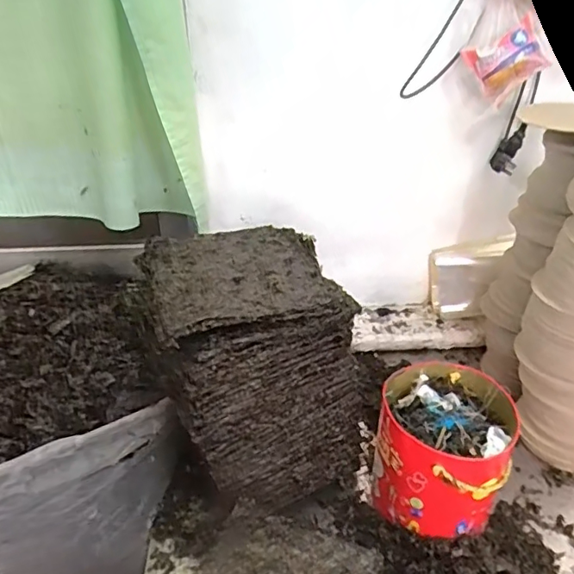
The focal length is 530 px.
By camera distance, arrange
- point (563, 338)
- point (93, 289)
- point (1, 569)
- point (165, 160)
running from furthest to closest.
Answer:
1. point (165, 160)
2. point (93, 289)
3. point (563, 338)
4. point (1, 569)

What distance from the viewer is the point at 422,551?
66.7 cm

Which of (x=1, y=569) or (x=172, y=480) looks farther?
(x=172, y=480)

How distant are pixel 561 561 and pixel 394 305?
1.754ft

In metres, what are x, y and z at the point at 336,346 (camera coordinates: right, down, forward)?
(0.057, 0.068, 0.609)

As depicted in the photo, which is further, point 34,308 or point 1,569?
point 34,308

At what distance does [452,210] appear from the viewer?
99.7 cm

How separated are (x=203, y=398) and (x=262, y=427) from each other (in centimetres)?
10.4

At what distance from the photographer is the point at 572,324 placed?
711 mm

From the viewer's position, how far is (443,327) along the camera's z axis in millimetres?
1038

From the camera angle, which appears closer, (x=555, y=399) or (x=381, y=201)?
(x=555, y=399)

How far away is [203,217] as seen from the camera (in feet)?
2.976

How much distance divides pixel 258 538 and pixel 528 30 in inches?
31.02

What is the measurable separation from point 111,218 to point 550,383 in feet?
2.457

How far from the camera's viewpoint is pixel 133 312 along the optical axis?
820mm

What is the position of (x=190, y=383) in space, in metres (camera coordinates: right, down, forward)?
(-0.097, 0.098, 0.533)

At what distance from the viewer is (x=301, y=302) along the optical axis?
580 millimetres

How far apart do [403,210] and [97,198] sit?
1.845 ft

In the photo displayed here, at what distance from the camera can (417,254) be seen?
3.468ft

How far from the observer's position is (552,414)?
789 mm

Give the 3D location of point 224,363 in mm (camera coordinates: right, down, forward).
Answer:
(-64, 78, 536)

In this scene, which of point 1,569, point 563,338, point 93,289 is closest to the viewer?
point 1,569

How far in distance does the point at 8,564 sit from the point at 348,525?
1.390ft
